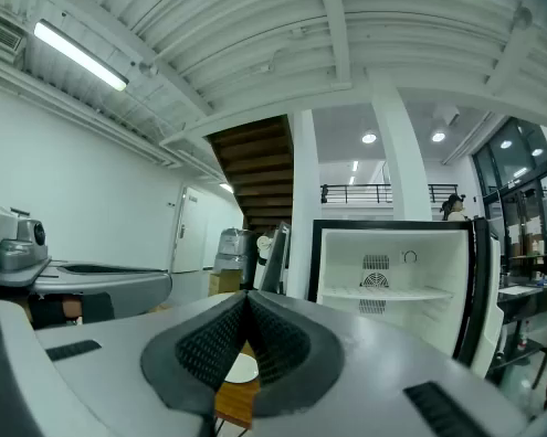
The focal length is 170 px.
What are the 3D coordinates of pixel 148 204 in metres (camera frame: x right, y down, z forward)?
(-2.741, -0.289, 3.039)

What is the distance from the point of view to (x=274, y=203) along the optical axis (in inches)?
150.17

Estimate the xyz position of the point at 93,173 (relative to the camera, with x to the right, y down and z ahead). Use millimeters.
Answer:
(-3230, -799, 1908)

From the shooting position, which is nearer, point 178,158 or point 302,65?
point 302,65

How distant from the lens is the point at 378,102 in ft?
5.208

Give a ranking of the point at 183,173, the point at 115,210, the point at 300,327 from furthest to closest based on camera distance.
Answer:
the point at 183,173 → the point at 115,210 → the point at 300,327

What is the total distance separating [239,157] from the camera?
3139 mm

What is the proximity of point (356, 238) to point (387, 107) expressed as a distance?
192.8 centimetres

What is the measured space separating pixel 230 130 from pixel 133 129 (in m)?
2.118

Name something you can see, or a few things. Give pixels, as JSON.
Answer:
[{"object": "open fridge", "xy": [392, 278]}, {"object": "plate", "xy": [241, 370]}]

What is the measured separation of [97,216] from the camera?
6.692 feet

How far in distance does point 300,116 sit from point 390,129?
3.904ft

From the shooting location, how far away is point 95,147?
187.6 cm

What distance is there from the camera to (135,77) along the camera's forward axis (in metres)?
1.405

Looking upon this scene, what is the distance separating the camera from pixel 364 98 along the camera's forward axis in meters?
1.732

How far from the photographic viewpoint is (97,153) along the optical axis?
1936 mm

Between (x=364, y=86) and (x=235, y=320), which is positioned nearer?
(x=235, y=320)

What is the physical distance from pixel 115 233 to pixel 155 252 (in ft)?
3.324
